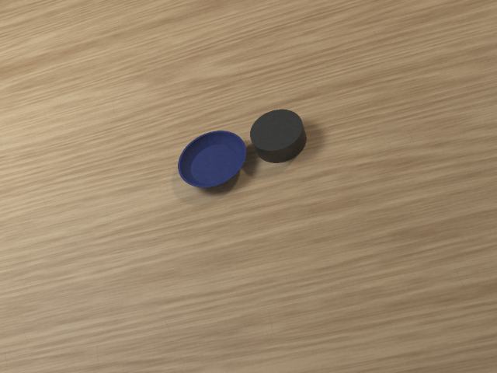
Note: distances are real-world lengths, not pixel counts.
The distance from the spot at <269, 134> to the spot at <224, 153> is 6.1cm.
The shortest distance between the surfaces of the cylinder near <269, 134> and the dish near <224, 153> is 0.8cm.
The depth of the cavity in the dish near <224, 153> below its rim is 1.0cm.
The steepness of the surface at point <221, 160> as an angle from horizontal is 0 degrees.
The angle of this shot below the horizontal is 50 degrees.
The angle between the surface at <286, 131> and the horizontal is 0 degrees.
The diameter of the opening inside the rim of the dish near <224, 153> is 7.7cm.
